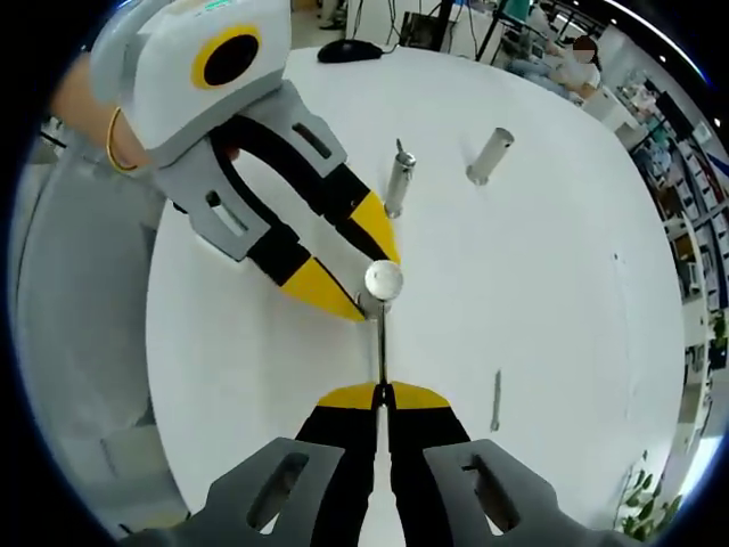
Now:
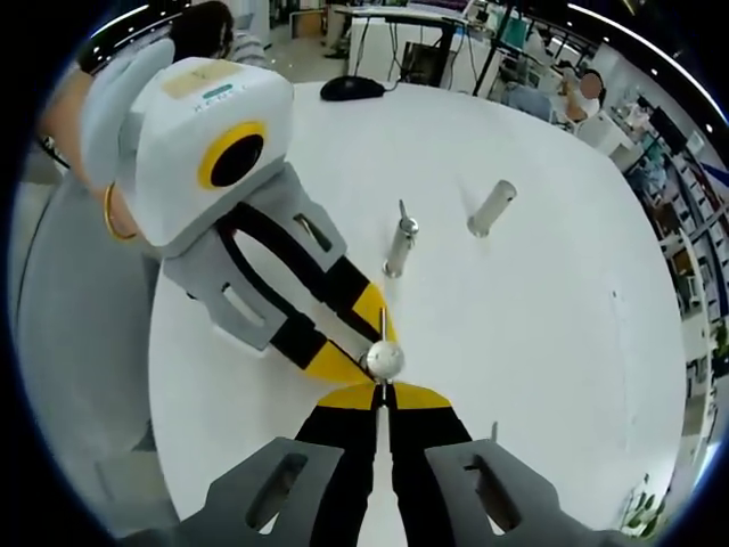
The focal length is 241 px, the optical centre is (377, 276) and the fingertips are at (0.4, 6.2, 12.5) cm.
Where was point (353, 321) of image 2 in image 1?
[351, 233]
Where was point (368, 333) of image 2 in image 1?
[367, 248]
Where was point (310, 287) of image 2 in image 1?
[308, 198]
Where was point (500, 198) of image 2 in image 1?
[498, 145]
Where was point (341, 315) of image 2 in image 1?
[338, 226]
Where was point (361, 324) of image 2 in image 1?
[360, 235]
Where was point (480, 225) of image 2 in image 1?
[478, 172]
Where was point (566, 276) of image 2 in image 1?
[567, 228]
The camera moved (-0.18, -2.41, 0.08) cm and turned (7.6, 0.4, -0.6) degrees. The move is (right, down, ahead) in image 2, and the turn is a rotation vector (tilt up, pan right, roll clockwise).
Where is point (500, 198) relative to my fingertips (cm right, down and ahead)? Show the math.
Match in image 1: (498, 145)
Lens distortion: too large to triangulate
Depth by eye ≈ 18.4 cm
Right of the camera ≈ 10.8 cm
Down from the camera ≈ -6.9 cm
Offset = (right, down, depth) - fingertips = (10.8, -6.9, 18.4) - (0.4, 6.2, 12.5) = (10.4, -13.1, 5.9) cm
Between the fingers? no
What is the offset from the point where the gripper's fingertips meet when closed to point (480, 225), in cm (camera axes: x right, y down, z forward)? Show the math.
Match in image 1: (478, 172)
Lens distortion: too large to triangulate
Depth by eye ≈ 22.2 cm
Right of the camera ≈ 10.3 cm
Down from the camera ≈ -5.2 cm
Offset = (right, down, depth) - fingertips = (10.3, -5.2, 22.2) - (0.4, 6.2, 12.5) = (9.9, -11.4, 9.7) cm
Between the fingers? no
